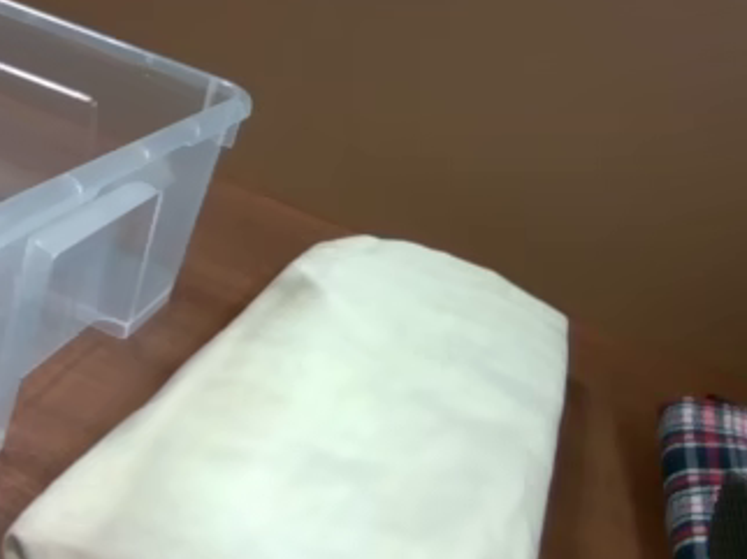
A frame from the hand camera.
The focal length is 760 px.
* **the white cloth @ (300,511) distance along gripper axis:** 14.7 centimetres.
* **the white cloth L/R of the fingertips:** Left.
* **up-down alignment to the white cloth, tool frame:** Down 14.7 centimetres.
